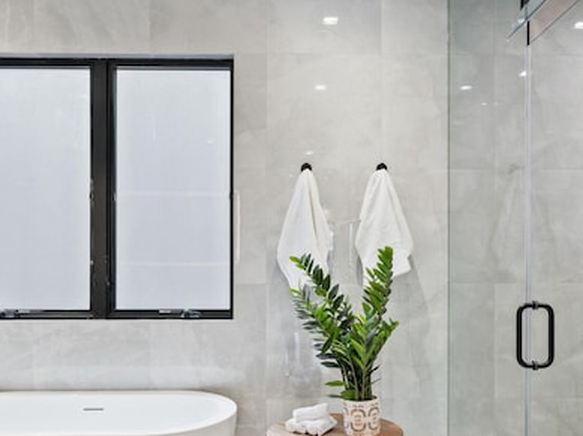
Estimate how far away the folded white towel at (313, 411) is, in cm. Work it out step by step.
Endpoints: (292, 416), (328, 408)
Actual size: about 16.2 cm
Apparent size = sqrt((328 - 292)^2 + (416 - 408)^2) = 37 px
Focal length: about 590 px
Depth = focal length * actual size / apparent size = 590 * 16.2 / 37 = 258.3 cm
